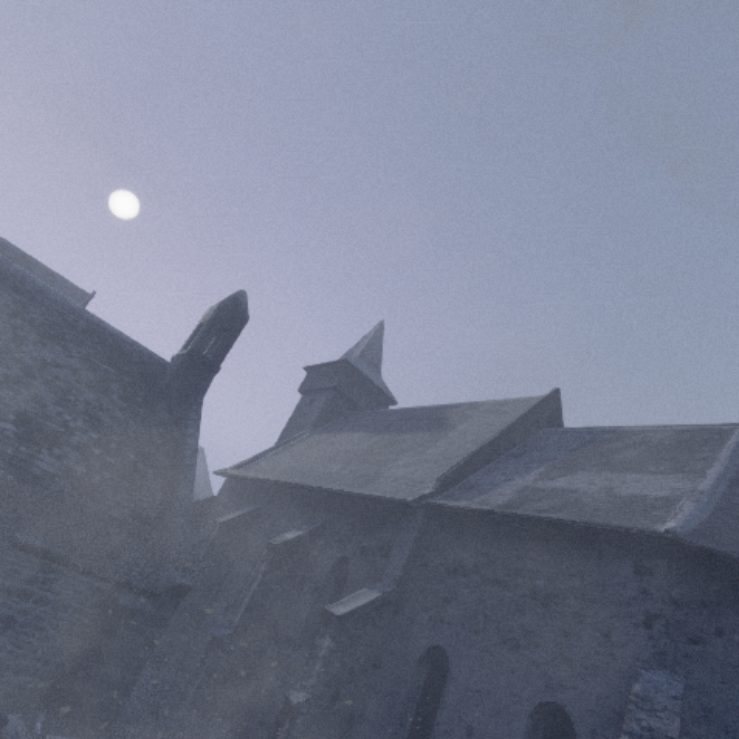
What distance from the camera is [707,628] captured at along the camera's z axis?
26.1ft

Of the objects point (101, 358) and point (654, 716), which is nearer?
point (654, 716)

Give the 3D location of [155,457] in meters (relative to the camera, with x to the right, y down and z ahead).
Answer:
(-5.98, 2.54, 14.12)

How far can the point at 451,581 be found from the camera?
1155cm

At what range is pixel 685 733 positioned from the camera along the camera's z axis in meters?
7.33

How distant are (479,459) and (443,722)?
6858 mm

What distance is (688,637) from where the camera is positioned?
794 cm

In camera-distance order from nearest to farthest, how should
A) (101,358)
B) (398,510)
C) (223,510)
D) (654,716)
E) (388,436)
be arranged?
(654,716) → (398,510) → (101,358) → (388,436) → (223,510)

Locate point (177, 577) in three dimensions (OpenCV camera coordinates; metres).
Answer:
(-4.34, 4.76, 11.34)

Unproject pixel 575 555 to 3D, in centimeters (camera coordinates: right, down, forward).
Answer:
(418, 379, 979)

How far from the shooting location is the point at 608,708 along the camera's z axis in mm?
7913

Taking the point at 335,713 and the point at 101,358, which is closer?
the point at 335,713

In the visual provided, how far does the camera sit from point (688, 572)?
8405 mm

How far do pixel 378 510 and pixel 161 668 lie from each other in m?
9.58

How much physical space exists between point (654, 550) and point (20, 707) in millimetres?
12024

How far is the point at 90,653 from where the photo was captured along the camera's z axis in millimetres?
10031

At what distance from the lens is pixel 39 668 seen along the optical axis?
9.78 metres

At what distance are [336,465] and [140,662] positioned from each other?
9364 mm

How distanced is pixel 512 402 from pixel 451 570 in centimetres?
864

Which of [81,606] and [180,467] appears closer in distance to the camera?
[81,606]

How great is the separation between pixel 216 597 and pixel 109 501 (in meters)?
7.96

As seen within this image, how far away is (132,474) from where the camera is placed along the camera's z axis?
1304 cm

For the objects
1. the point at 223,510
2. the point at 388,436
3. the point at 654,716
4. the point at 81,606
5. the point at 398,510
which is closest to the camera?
the point at 654,716
